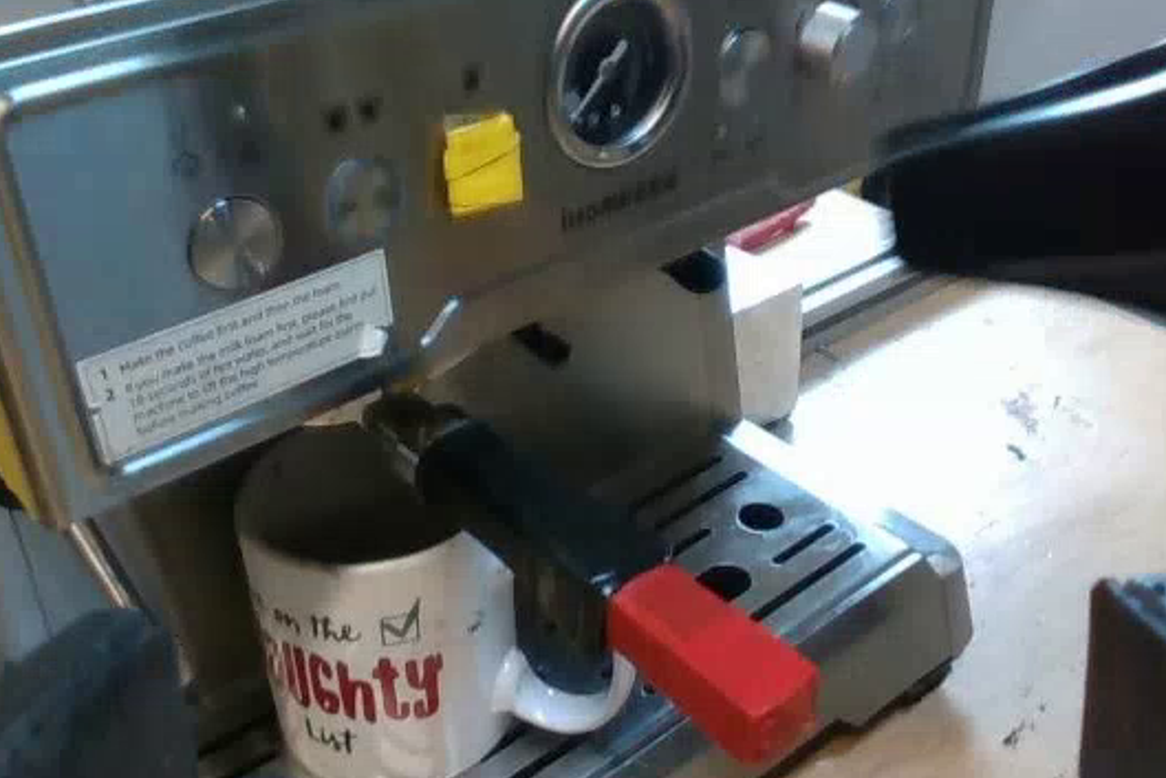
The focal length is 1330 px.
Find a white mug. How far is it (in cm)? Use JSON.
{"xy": [402, 675], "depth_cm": 39.4}
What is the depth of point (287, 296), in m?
0.279
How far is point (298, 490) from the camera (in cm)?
41.1
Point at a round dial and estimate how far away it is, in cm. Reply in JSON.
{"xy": [622, 40], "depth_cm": 31.9}
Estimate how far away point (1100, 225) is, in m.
0.198
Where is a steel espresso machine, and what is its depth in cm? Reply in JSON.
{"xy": [389, 131], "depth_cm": 28.1}
